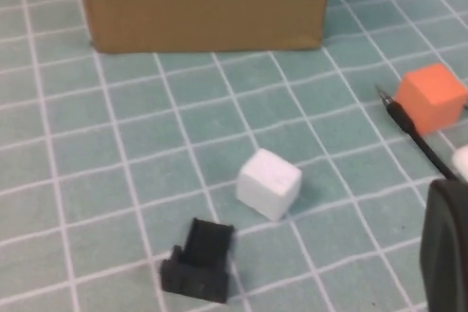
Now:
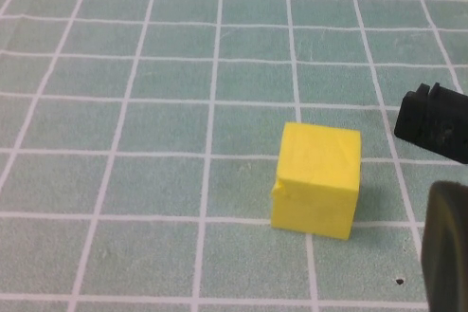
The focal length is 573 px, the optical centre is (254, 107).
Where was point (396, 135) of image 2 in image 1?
[164, 289]
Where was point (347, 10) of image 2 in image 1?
[108, 142]
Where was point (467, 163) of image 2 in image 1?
[225, 302]
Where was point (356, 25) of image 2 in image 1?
[119, 159]
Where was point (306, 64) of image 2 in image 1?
[76, 226]
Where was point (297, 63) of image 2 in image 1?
[67, 227]
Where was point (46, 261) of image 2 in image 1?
out of view
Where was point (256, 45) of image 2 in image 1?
[23, 214]
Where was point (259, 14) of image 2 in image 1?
[21, 171]
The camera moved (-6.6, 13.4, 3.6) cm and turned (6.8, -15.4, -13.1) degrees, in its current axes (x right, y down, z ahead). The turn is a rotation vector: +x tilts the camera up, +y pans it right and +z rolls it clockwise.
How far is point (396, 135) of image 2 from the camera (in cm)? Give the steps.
Match in image 1: (164, 289)
Lens distortion: small
Without the rotation = (164, 289) rotated by (-6.8, 15.4, 13.1) degrees = (269, 355)
Disparity in y = 355 - 135 = 220 px
Pixels from centre = 355 - 107 = 248 px
Depth = (focal length · move down - pixels from centre · move ahead) / disparity = (573 · 13.4 - 248 · 3.6) / 220 = (7678.2 - 892.8) / 220 = 6785.4 / 220 = 30.8 cm
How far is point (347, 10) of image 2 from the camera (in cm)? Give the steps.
Match in image 1: (108, 142)
Lens distortion: small
Without the rotation = (108, 142) rotated by (-6.8, 15.4, 13.1) degrees = (251, 192)
Disparity in y = 192 - 10 = 182 px
Pixels from centre = 192 - 107 = 85 px
Depth = (focal length · move down - pixels from centre · move ahead) / disparity = (573 · 13.4 - 85 · 3.6) / 182 = (7678.2 - 306) / 182 = 7372.2 / 182 = 40.5 cm
